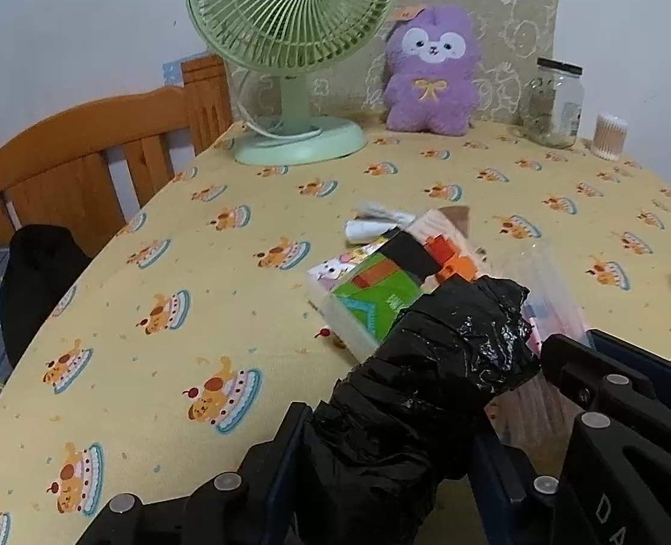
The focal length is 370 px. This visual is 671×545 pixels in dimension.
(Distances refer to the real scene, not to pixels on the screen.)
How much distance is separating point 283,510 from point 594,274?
9.81 inches

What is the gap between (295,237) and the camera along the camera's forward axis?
0.275 meters

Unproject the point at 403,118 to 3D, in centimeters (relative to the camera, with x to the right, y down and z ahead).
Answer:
(9.2, -22.6, 49.8)

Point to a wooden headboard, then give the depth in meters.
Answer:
(91,149), 0.620 meters

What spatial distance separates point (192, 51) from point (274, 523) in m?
0.699

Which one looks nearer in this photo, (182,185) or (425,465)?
(425,465)

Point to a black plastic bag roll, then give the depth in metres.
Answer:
[428, 401], 0.096 metres

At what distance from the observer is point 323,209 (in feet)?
1.016

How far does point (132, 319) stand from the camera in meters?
0.213

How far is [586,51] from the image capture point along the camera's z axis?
1.529 feet

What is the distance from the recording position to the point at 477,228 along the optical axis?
10.71 inches

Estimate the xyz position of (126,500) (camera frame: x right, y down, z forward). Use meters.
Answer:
(-0.050, 0.049, 0.062)

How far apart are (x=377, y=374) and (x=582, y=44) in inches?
27.93

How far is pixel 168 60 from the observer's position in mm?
546

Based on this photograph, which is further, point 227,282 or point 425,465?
point 227,282

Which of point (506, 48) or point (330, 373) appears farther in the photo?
point (506, 48)

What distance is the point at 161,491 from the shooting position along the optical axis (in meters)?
0.122

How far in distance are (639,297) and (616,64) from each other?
0.582 meters

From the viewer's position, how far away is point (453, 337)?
100mm
